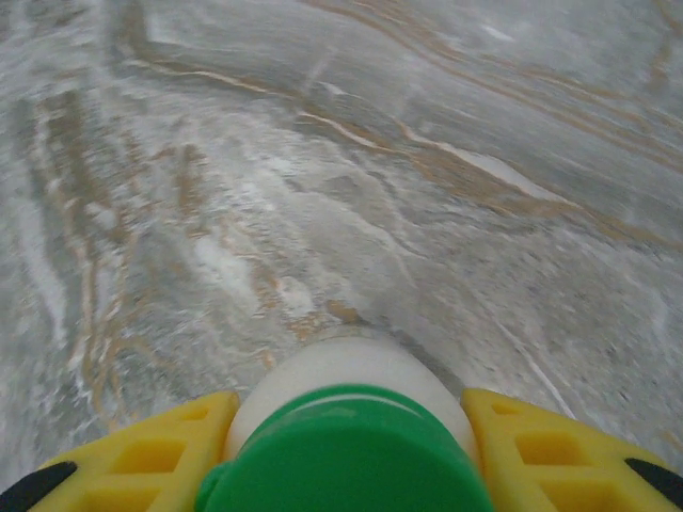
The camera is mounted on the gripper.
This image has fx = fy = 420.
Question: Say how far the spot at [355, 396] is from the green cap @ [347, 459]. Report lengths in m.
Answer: 0.013 m

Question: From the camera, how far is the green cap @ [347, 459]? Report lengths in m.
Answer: 0.055 m

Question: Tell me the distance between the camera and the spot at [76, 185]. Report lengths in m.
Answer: 0.184 m

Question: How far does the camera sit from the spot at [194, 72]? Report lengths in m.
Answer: 0.184 m

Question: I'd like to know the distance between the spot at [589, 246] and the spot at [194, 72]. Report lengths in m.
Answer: 0.180 m

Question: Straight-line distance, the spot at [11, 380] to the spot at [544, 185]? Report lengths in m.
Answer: 0.234 m

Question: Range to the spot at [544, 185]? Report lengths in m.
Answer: 0.161 m

